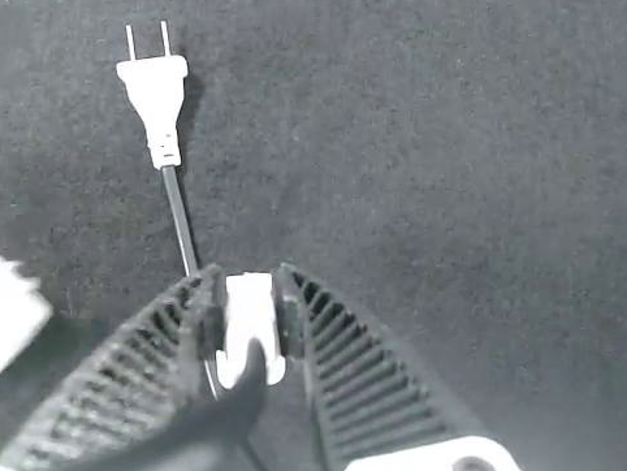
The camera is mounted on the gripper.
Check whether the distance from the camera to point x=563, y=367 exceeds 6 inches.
yes

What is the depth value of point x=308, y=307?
Estimated at 11.9 centimeters.

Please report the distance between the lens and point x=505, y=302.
The camera is 19.3 centimeters from point x=505, y=302.

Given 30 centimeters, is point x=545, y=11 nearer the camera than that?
yes

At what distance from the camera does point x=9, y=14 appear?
The depth is 22.0 centimeters.

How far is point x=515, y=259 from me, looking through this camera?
Its depth is about 19.5 centimeters.

